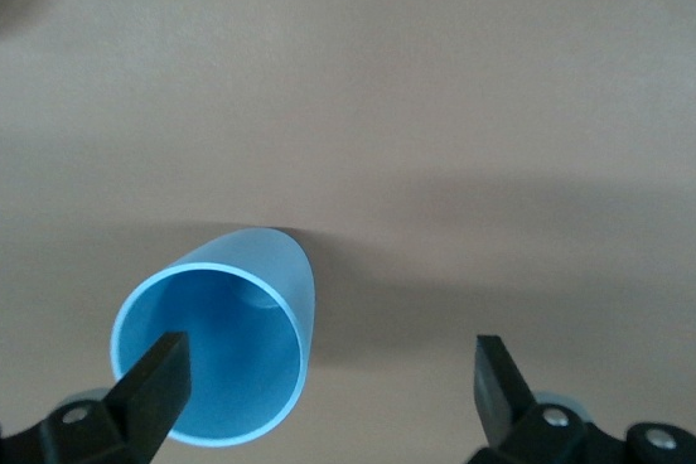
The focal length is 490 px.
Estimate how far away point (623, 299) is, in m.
0.298
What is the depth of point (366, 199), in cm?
28.9
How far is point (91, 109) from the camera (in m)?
0.282
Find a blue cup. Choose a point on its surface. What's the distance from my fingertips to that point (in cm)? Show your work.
Where the fingertips would meet: pixel (336, 347), depth ≈ 16.4 cm
Blue cup: pixel (241, 293), depth ≈ 29.8 cm
Ahead = object depth - fingertip depth = 29.8 - 16.4 = 13.4 cm
Right of the fingertips ≈ -6.7 cm
Down from the fingertips ≈ 1.6 cm
Distance = √(ahead² + right² + down²) = √(13.4² + (-6.7)² + 1.6²) = 15.1 cm
